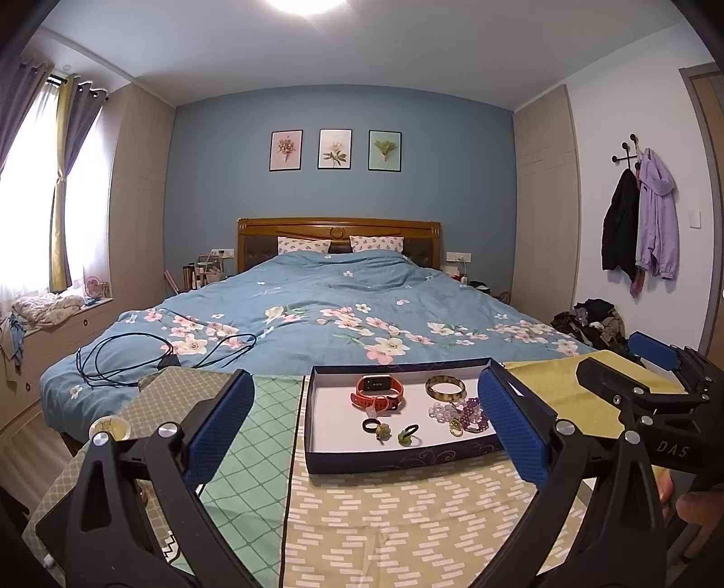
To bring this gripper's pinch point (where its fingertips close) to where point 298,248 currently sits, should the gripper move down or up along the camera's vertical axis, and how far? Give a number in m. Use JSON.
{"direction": "up", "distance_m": 0.386}

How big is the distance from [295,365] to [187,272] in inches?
84.35

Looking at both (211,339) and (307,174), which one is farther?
(307,174)

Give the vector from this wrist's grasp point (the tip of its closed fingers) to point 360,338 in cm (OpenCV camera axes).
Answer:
(-1.1, 8.7, 59.5)

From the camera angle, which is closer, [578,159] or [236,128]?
[578,159]

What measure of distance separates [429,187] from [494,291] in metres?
1.233

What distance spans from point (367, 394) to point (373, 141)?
2440 millimetres

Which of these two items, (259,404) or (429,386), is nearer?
(259,404)

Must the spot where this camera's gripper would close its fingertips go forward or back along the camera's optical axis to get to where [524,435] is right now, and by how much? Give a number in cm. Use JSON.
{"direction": "back", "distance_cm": 6.3}

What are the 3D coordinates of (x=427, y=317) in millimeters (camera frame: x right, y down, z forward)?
(253, 106, 1107)

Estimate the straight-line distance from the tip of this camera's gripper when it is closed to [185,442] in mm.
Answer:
88

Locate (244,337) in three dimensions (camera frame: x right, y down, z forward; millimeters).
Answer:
(-382, 146, 818)

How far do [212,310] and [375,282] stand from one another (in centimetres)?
100.8

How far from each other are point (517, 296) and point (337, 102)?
8.511 feet

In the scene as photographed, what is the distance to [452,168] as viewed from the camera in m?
2.383

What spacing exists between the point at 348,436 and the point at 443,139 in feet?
8.886

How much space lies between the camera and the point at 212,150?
219.6 centimetres

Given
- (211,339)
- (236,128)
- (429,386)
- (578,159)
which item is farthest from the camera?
(236,128)

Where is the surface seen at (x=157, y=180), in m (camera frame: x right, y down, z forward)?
(-2.091, -1.117, 2.065)

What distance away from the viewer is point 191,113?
2.079m

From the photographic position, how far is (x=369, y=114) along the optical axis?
2.238m

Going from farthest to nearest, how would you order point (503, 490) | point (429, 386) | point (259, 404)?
point (429, 386), point (259, 404), point (503, 490)

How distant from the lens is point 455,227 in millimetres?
2497

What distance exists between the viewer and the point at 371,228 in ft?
7.745

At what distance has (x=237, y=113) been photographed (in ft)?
7.020

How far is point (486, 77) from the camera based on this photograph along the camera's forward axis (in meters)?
1.737

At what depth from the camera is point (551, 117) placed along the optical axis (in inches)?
66.35
